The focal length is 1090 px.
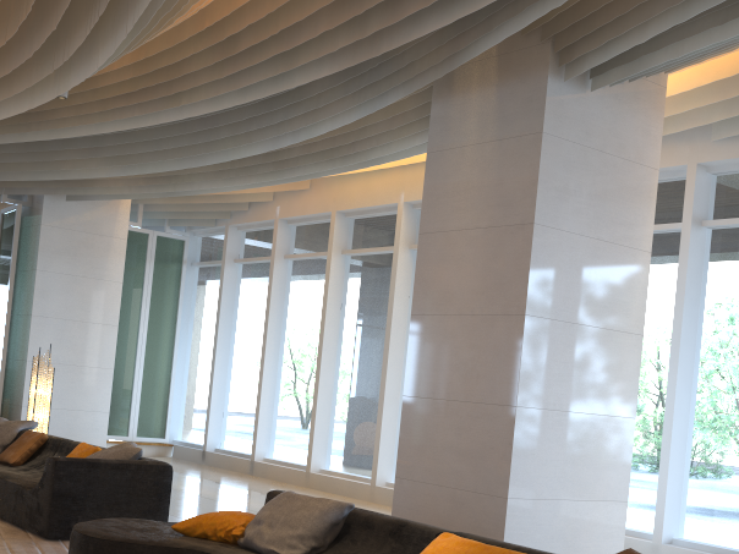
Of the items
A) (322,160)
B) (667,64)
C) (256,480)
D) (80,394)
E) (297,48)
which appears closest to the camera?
(667,64)

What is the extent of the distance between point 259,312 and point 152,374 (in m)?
2.31

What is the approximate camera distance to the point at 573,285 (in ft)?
24.9

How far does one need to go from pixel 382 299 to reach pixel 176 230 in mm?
4952

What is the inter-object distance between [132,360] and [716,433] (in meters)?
9.83

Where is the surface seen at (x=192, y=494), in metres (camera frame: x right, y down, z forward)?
(-1.88, 2.31, 11.45)

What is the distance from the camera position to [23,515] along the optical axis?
25.6ft

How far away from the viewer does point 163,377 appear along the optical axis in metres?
16.7

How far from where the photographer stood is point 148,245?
54.5 feet

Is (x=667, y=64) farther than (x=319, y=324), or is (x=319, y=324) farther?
(x=319, y=324)

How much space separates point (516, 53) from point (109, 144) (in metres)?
6.19

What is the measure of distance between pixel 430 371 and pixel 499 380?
77cm

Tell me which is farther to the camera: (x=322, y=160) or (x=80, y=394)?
(x=80, y=394)

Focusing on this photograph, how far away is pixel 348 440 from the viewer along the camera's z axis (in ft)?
43.6

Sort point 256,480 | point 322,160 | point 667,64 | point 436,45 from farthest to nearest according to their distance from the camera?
point 256,480 > point 322,160 > point 436,45 > point 667,64

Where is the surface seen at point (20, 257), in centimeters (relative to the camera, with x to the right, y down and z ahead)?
(-494, -26, 1571)

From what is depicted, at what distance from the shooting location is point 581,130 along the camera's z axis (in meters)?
7.68

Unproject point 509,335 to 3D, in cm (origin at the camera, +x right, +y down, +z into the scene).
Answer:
(96, 40, 741)

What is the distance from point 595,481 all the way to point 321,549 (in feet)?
8.78

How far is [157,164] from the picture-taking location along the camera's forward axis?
41.1 ft

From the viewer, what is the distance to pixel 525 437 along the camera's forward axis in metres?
7.29

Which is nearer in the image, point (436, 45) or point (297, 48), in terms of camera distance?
point (436, 45)

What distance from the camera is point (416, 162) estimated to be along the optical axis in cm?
1251
